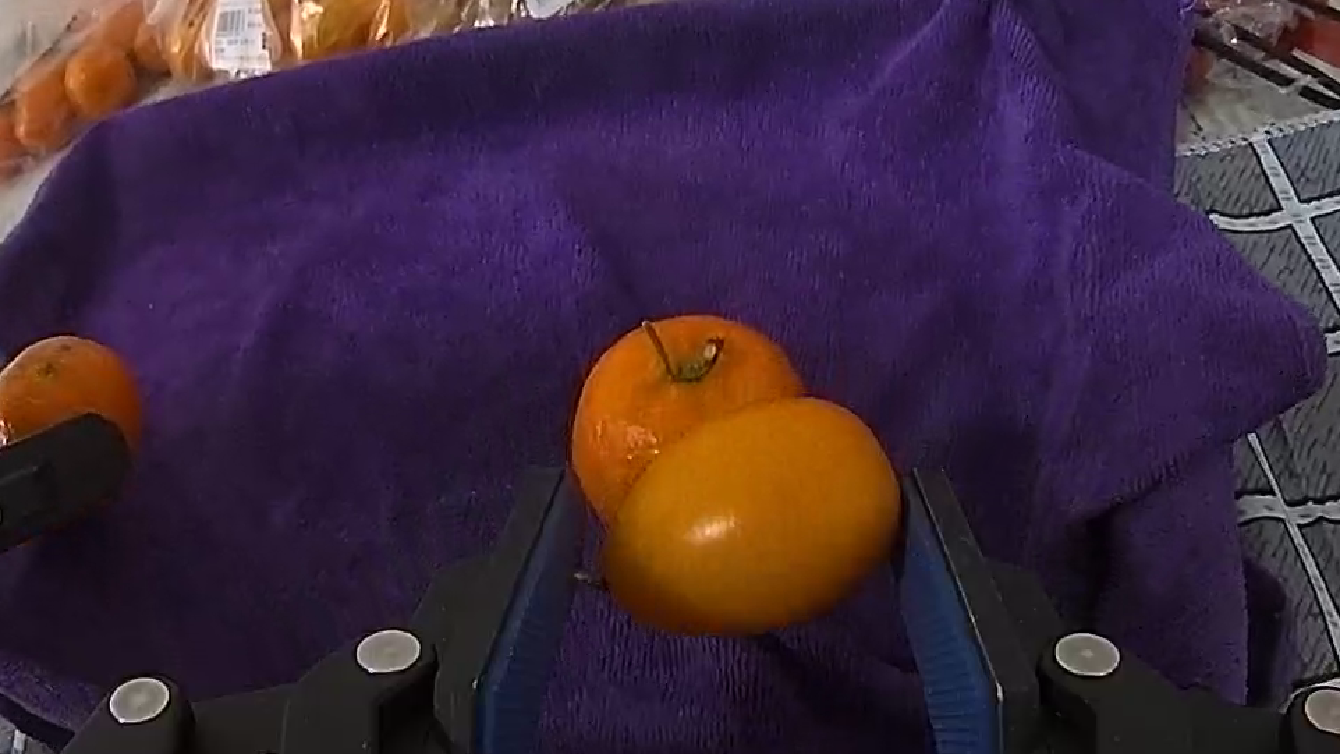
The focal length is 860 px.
Locate the smooth orange fruit at pixel (764, 514) first; is the purple terry towel at pixel (361, 282) on its left or right side in the image? Format: JSON

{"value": "left"}

If the purple terry towel at pixel (361, 282) stays put, does the smooth orange fruit at pixel (764, 514) need a nudge closer to the camera or farther from the camera to meet it? Format: JSON

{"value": "farther"}

Compared to the purple terry towel at pixel (361, 282), which way vertically is the smooth orange fruit at pixel (764, 514) in the image, down or up? Format: JSON

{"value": "down"}

Based on the image, is the smooth orange fruit at pixel (764, 514) less than 0.06 m across? Format: JSON

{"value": true}

